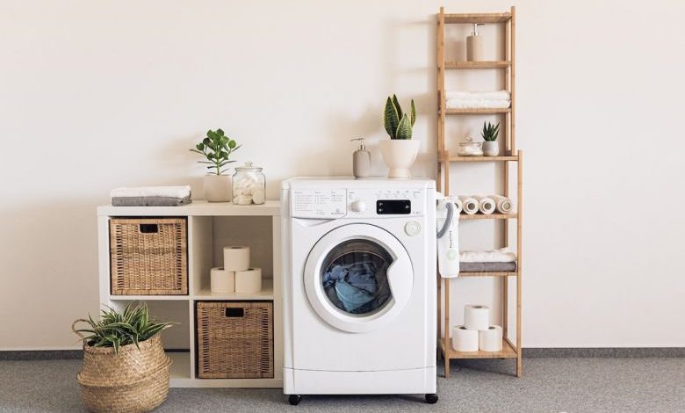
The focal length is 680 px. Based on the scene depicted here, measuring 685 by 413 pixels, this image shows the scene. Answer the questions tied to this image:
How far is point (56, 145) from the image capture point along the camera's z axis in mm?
3238

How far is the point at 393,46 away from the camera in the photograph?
319 cm

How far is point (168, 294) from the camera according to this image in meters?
2.87

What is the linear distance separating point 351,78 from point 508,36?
0.75 meters

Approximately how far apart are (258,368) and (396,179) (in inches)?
38.7

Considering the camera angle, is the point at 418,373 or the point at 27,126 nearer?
the point at 418,373

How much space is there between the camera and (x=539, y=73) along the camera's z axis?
319 cm

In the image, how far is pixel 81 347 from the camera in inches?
130

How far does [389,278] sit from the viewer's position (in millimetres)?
2592

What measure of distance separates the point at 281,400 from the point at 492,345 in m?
0.95

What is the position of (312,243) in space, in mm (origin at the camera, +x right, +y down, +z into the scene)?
(-116, 143, 2613)

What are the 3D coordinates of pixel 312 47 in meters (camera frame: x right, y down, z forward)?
(-0.14, -0.74, 3.20)

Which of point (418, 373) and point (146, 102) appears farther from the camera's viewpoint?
point (146, 102)

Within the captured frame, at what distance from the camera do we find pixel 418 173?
323 cm

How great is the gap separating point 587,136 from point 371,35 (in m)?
1.12

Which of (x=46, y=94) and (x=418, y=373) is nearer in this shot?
(x=418, y=373)

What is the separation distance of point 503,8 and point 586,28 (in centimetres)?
39

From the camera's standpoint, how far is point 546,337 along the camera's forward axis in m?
3.27

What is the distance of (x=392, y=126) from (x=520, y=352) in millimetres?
1142

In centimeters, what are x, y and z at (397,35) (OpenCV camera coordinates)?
(26, -80, 319)

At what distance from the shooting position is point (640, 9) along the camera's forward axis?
3.16m
